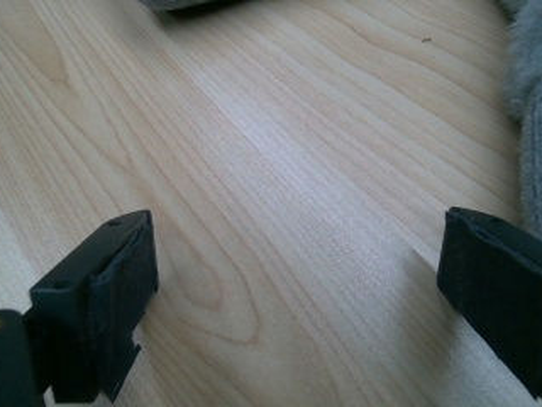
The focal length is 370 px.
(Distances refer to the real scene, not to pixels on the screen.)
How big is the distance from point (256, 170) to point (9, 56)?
11.4cm

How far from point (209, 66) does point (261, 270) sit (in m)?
0.085

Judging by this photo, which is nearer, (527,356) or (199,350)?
(527,356)

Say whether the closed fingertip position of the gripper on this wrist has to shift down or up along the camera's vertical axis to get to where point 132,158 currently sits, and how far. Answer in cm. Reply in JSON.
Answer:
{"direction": "up", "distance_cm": 2.4}

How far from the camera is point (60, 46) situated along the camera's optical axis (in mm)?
148

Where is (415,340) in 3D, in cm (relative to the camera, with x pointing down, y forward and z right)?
(3.5, 9.5, 3.7)

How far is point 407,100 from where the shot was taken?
0.136 m

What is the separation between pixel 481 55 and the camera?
0.489ft

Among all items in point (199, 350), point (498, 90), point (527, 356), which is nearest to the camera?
point (527, 356)

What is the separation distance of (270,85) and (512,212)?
0.302ft

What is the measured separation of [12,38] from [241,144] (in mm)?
112

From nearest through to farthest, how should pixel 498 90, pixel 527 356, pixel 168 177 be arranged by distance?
1. pixel 527 356
2. pixel 168 177
3. pixel 498 90

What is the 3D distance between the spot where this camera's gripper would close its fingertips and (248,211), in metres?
0.015

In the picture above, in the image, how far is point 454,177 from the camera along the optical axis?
12.0 cm

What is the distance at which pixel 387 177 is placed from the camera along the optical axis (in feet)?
0.393

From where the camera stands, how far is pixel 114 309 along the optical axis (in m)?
0.066

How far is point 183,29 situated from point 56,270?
0.408 feet

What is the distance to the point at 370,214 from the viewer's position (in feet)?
0.371

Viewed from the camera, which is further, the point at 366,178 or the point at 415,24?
the point at 415,24

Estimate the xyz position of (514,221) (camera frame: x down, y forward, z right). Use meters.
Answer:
(0.005, 0.113, 0.074)

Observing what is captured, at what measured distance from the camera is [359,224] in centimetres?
11.1

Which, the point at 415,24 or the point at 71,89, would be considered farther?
the point at 415,24

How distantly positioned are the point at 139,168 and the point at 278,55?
2.83 inches

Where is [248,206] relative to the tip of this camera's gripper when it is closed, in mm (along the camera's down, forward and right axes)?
(-8, 1, -14)

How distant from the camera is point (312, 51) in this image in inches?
5.84

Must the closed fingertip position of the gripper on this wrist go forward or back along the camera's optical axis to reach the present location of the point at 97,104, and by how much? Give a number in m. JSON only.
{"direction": "forward", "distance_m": 0.020}

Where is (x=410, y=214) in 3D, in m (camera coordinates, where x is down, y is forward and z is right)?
(0.003, 0.113, 0.043)
